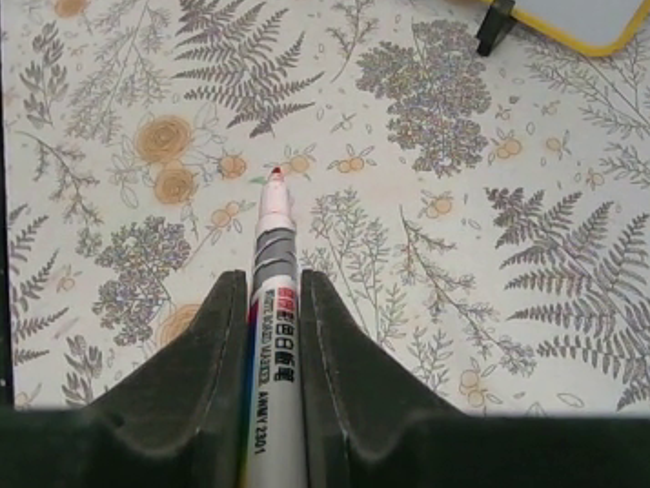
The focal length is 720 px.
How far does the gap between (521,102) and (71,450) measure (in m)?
0.45

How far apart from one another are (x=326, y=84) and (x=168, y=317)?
19.0cm

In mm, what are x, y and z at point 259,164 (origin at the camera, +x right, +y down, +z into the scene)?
(-43, -51, 459)

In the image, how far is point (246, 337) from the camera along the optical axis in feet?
0.41

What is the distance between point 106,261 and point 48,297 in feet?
0.14

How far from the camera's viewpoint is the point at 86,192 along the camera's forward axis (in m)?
0.47

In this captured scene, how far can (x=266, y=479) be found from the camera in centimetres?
9.3

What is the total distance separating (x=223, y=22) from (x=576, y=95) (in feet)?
0.84

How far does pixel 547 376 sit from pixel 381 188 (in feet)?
0.47

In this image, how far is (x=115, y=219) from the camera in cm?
45.3

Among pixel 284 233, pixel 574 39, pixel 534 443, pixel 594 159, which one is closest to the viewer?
pixel 534 443

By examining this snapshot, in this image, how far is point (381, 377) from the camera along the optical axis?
9.3cm

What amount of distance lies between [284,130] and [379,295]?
0.13 meters

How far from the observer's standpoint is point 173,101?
494mm

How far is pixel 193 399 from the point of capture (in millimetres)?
84

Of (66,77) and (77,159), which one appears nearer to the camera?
(77,159)

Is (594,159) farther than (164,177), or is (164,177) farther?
(164,177)

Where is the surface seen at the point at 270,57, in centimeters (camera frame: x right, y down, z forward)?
(-3.9, -13.3, 50.3)

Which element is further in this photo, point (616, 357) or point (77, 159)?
point (77, 159)

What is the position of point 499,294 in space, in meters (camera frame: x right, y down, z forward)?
(0.095, 0.027, 0.399)

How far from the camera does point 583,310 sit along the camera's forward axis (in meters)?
0.39

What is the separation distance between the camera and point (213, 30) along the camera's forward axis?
1.718 feet

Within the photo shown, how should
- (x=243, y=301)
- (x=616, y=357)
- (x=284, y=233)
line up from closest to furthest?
(x=243, y=301) < (x=284, y=233) < (x=616, y=357)
